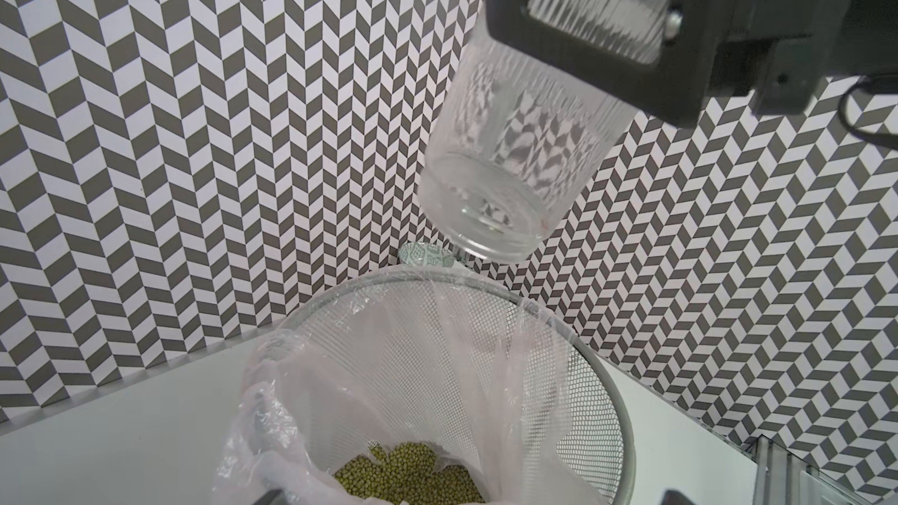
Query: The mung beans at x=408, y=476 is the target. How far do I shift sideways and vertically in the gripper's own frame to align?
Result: left 44 millimeters; down 249 millimeters
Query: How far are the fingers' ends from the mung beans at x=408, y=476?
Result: about 322 millimeters
